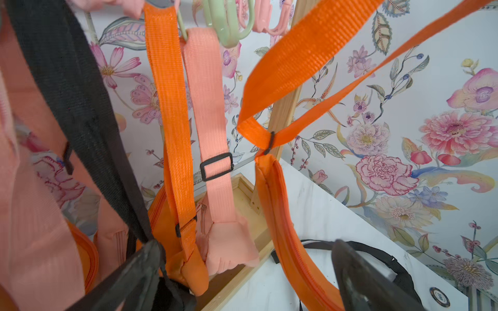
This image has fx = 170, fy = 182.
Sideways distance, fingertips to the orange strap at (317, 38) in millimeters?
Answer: right 34 mm
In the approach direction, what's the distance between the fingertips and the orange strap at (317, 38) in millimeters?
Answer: 35 mm
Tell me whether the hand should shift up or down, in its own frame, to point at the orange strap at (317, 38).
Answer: up
